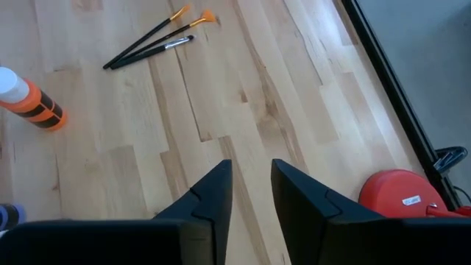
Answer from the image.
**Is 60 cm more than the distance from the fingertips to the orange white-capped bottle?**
Yes.

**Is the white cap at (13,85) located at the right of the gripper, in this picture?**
No.

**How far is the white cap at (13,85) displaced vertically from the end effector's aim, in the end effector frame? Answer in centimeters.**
Up 1.9 cm.

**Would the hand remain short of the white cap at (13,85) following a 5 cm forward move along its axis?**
Yes.

